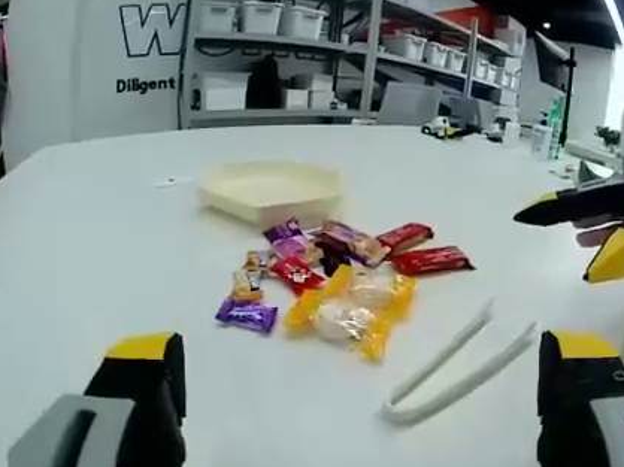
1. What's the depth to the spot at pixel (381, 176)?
The spot at pixel (381, 176) sits about 59.3 cm away.
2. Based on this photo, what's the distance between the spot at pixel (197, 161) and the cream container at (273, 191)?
Best guess: 25.4 cm.
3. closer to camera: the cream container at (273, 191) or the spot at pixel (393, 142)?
The cream container at (273, 191) is nearer.
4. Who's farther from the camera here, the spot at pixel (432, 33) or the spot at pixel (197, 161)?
The spot at pixel (432, 33), it's more distant.
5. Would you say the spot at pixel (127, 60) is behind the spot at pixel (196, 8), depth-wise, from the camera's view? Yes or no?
Yes
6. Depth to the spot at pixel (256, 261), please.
Approximately 28.8 cm.
